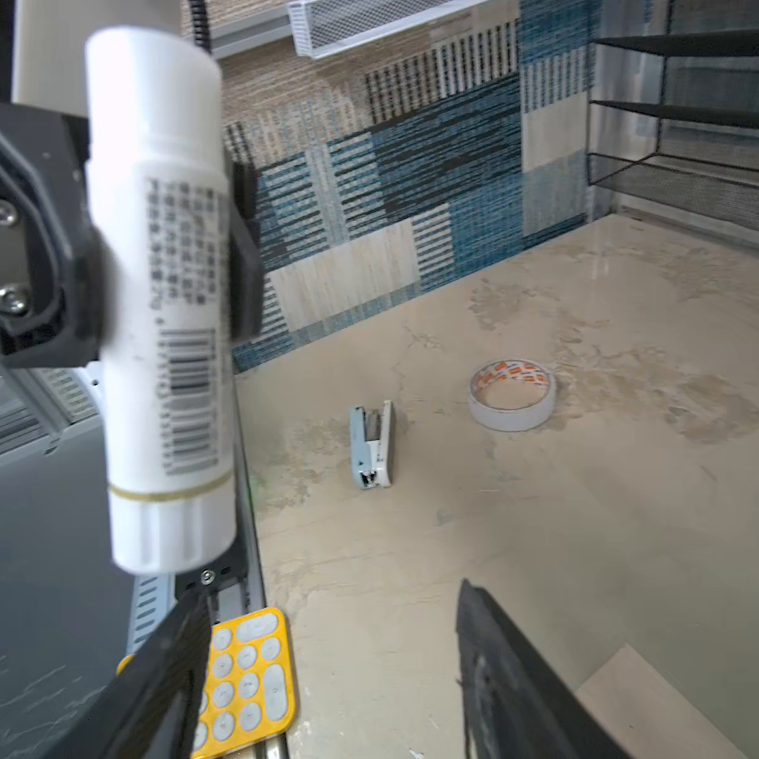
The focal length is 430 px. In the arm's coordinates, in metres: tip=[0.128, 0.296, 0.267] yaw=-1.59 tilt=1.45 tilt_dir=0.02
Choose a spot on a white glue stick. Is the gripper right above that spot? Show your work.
White glue stick: at (162, 296)
Spot straight below the gripper: below the picture
Error right in the picture ≈ -0.011 m
Error up in the picture ≈ 0.020 m
Picture right, in the arm's axes = (cos(yaw), sin(yaw)) = (cos(-1.59), sin(-1.59)) = (-0.019, -1.000)
Picture up, in the arm's axes = (-sin(yaw), cos(yaw)) = (1.000, -0.019)
Move = error right * picture right + error up * picture up = -0.011 * (-0.019, -1.000) + 0.020 * (1.000, -0.019) = (0.020, 0.011) m
New position = tip + move = (0.128, 0.296) + (0.020, 0.011) = (0.148, 0.307) m
Distance to move = sqrt(0.020^2 + 0.011^2) = 0.023 m
Lined up (within 0.02 m)? 0.023 >= 0.02, so no
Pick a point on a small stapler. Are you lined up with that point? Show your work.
Small stapler: at (371, 443)
Spot straight below the gripper: below the picture
Error right in the picture ≈ -0.016 m
Error up in the picture ≈ 0.285 m
Picture right, in the arm's axes = (cos(yaw), sin(yaw)) = (cos(-1.59), sin(-1.59)) = (-0.019, -1.000)
Picture up, in the arm's axes = (-sin(yaw), cos(yaw)) = (1.000, -0.019)
Move = error right * picture right + error up * picture up = -0.016 * (-0.019, -1.000) + 0.285 * (1.000, -0.019) = (0.285, 0.011) m
New position = tip + move = (0.128, 0.296) + (0.285, 0.011) = (0.413, 0.307) m
Distance to move = sqrt(0.285^2 + 0.011^2) = 0.285 m
Lined up (within 0.02 m)? 0.285 >= 0.02, so no
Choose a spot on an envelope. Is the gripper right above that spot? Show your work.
Envelope: at (656, 703)
Spot straight below the gripper: below the picture
Error right in the picture ≈ 0.137 m
Error up in the picture ≈ 0.059 m
Picture right, in the arm's axes = (cos(yaw), sin(yaw)) = (cos(-1.59), sin(-1.59)) = (-0.019, -1.000)
Picture up, in the arm's axes = (-sin(yaw), cos(yaw)) = (1.000, -0.019)
Move = error right * picture right + error up * picture up = 0.137 * (-0.019, -1.000) + 0.059 * (1.000, -0.019) = (0.056, -0.138) m
New position = tip + move = (0.128, 0.296) + (0.056, -0.138) = (0.184, 0.158) m
Distance to move = sqrt(0.056^2 + (-0.138)^2) = 0.149 m
Lined up (within 0.02 m)? 0.149 >= 0.02, so no
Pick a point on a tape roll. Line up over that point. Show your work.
Tape roll: at (512, 394)
Spot straight below the gripper: below the picture
Error right in the picture ≈ 0.146 m
Error up in the picture ≈ 0.338 m
Picture right, in the arm's axes = (cos(yaw), sin(yaw)) = (cos(-1.59), sin(-1.59)) = (-0.019, -1.000)
Picture up, in the arm's axes = (-sin(yaw), cos(yaw)) = (1.000, -0.019)
Move = error right * picture right + error up * picture up = 0.146 * (-0.019, -1.000) + 0.338 * (1.000, -0.019) = (0.335, -0.152) m
New position = tip + move = (0.128, 0.296) + (0.335, -0.152) = (0.463, 0.144) m
Distance to move = sqrt(0.335^2 + (-0.152)^2) = 0.368 m
Lined up to begin with (within 0.02 m)? 0.368 >= 0.02, so no
